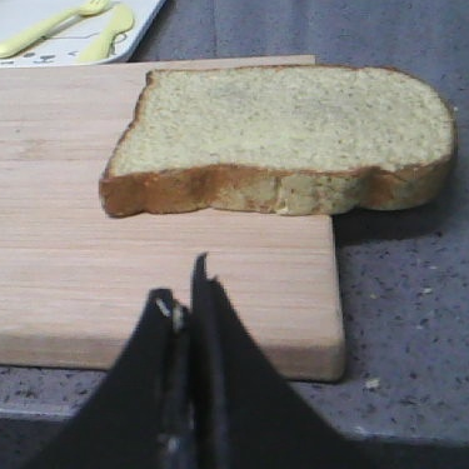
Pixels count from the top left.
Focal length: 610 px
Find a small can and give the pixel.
Not in frame.

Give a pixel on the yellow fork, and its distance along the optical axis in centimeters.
<53, 21>, 51.9 cm

